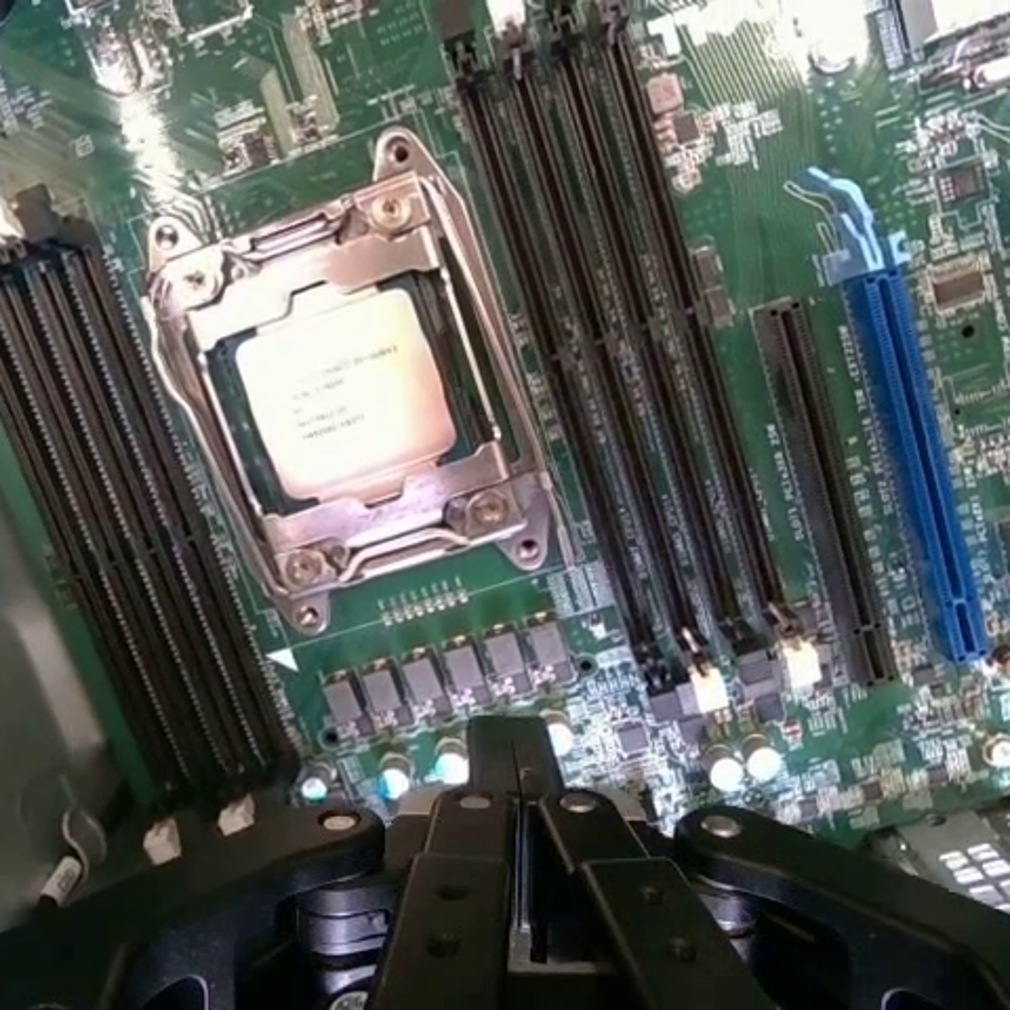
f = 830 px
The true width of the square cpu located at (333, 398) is 4.3 cm.
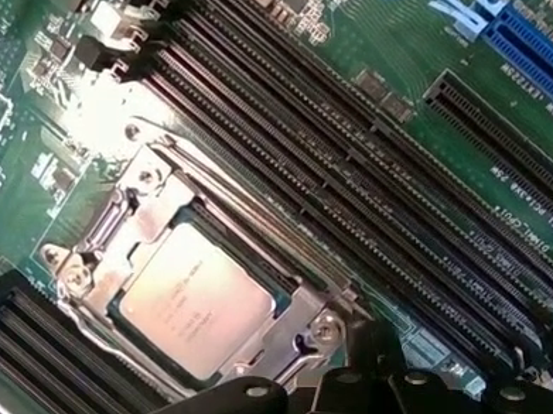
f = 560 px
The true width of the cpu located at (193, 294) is 4.3 cm.
